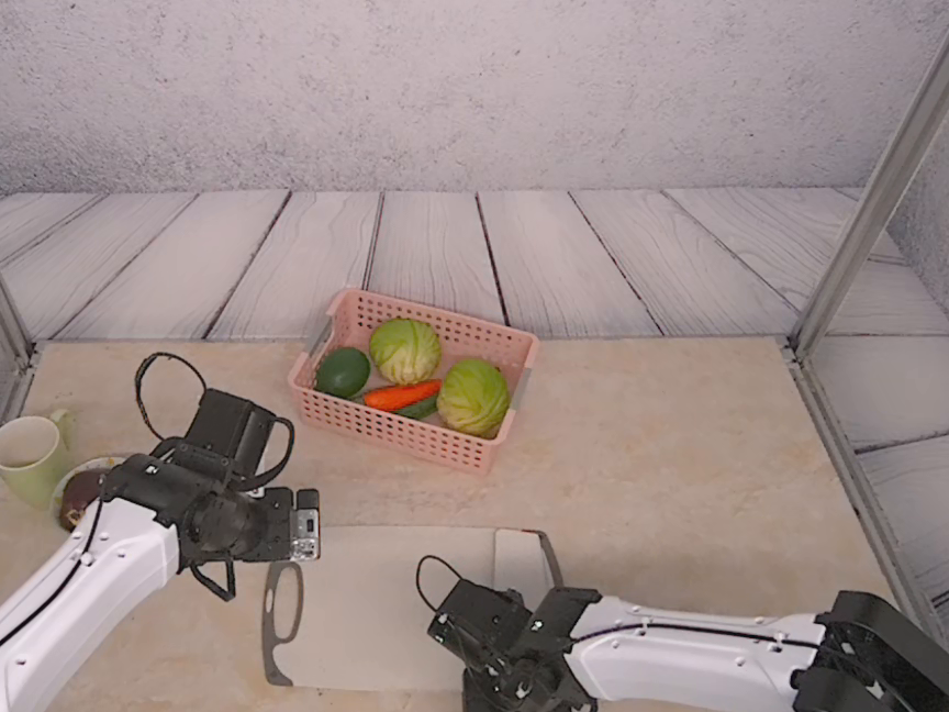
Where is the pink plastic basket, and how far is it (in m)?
(355, 315), 1.221 m
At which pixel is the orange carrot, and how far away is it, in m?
(388, 400), 1.129 m
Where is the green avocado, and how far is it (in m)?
(342, 370), 1.144 m
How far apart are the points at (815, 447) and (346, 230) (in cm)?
69.4
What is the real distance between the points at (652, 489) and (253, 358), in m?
0.588
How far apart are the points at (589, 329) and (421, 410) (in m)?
0.324
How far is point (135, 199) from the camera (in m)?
1.087
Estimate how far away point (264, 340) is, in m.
1.267
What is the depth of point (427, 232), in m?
1.125
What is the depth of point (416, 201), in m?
1.089
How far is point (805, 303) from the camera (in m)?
1.217
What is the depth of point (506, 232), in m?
1.125
